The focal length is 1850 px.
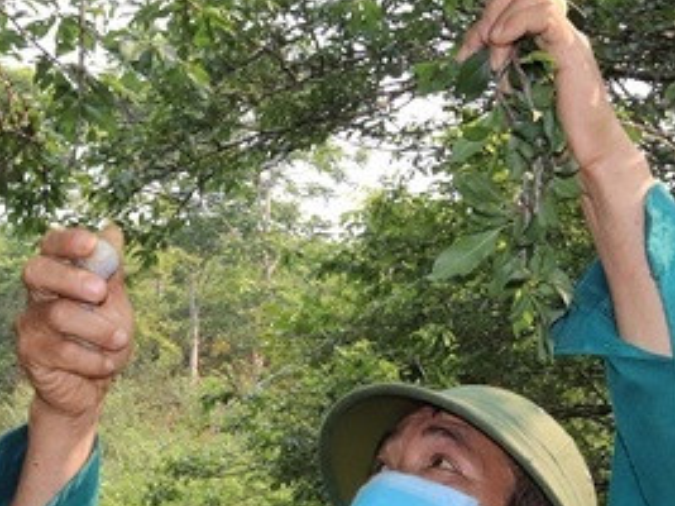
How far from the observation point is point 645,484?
1621 millimetres

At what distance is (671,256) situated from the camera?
160 centimetres

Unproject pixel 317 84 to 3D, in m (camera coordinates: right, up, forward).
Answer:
(-0.08, 0.69, 7.65)

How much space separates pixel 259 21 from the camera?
24.8 ft

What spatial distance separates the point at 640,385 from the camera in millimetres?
1580

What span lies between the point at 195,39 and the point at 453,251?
2757mm

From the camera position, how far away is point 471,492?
6.81ft

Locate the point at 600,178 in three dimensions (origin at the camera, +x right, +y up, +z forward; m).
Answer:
(0.23, 0.07, 1.65)

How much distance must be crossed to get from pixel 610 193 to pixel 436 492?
54cm

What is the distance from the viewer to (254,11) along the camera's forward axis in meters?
7.46

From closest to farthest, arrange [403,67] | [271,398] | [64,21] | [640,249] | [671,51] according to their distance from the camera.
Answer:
[640,249]
[64,21]
[671,51]
[403,67]
[271,398]

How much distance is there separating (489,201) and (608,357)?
0.36 metres

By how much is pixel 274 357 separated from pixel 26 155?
19.4 ft

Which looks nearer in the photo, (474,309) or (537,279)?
(537,279)

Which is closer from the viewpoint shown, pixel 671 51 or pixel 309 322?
pixel 671 51

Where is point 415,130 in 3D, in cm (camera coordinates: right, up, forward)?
(34, 53, 808)

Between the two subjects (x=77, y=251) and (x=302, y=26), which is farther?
(x=302, y=26)

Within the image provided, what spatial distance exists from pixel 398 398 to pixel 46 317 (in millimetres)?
494

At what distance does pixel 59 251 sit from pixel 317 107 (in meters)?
5.89

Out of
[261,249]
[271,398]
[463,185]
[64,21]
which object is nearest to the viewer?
[463,185]

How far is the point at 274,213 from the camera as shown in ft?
107

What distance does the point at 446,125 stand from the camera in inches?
315

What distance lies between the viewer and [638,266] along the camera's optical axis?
161cm
